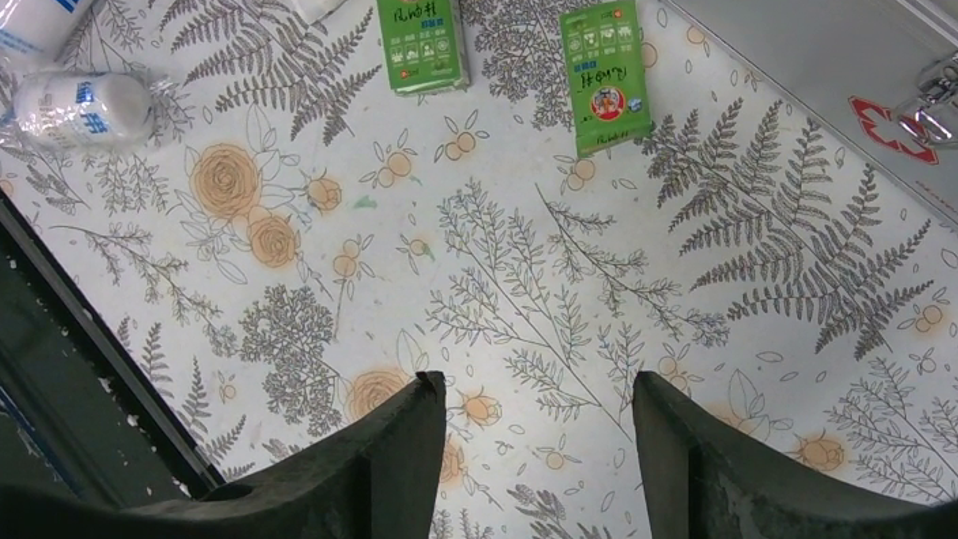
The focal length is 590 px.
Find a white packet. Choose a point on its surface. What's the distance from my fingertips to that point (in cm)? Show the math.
Where the fingertips would meet: pixel (538, 385), depth ≈ 14.9 cm
White packet: pixel (76, 109), depth ≈ 28.7 cm
Forward = object depth - fingertip depth = 28.7 - 14.9 = 13.8 cm
Right of the fingertips ≈ -22.9 cm
Down from the fingertips ≈ -11.9 cm
Total distance = sqrt(forward^2 + right^2 + down^2) = sqrt(13.8^2 + (-22.9)^2 + (-11.9)^2) = 29.3 cm
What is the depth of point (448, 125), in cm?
29.5
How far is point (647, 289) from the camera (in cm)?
29.2
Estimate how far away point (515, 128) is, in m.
0.291
